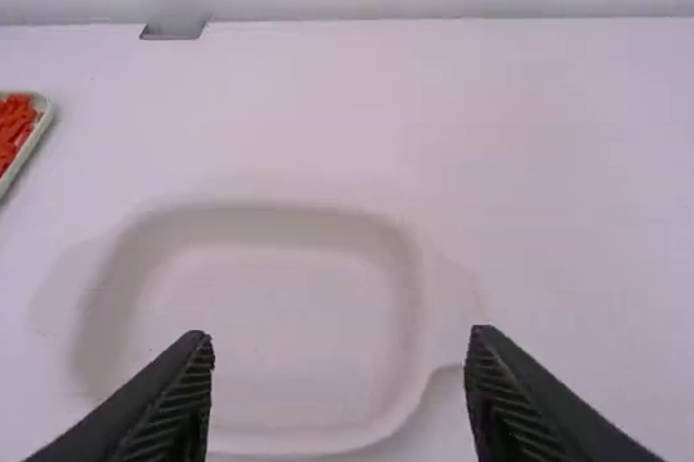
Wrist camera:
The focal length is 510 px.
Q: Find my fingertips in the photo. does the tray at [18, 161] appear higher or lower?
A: Higher.
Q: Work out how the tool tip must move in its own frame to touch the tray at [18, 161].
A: Left: 0.252 m, then down: 0.092 m, then forward: 0.284 m.
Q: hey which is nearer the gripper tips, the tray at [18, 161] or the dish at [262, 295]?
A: The dish.
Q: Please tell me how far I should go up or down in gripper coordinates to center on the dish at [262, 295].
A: Down: 0.132 m.
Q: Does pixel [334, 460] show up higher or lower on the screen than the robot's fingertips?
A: Lower.
